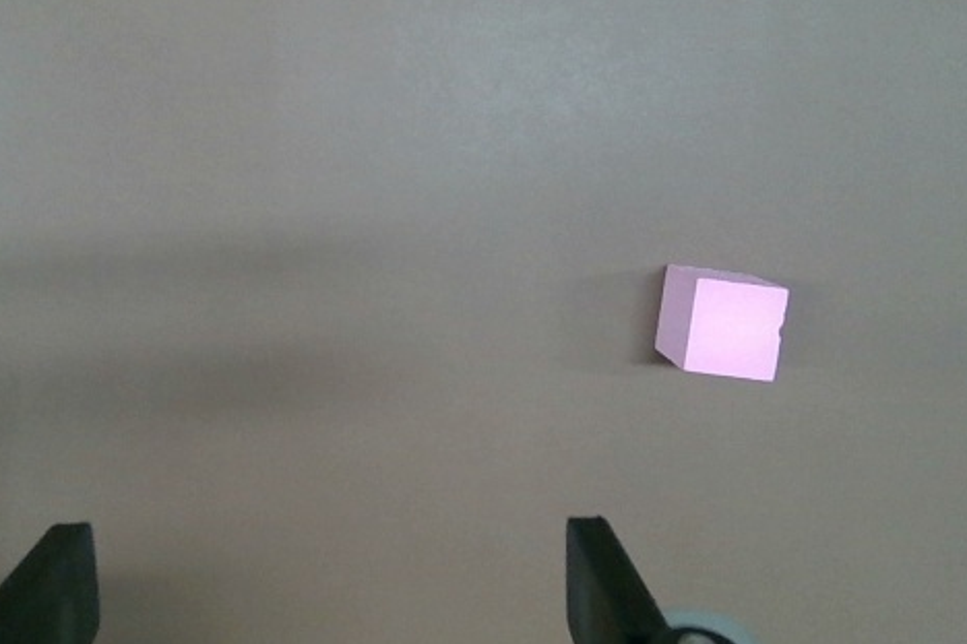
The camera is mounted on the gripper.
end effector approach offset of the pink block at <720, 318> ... 13.4 in
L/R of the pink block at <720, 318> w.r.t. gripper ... right
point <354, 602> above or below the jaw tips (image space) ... below
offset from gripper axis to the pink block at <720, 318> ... 8.9 in to the right, 1.2 in down
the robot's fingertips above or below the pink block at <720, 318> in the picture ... below
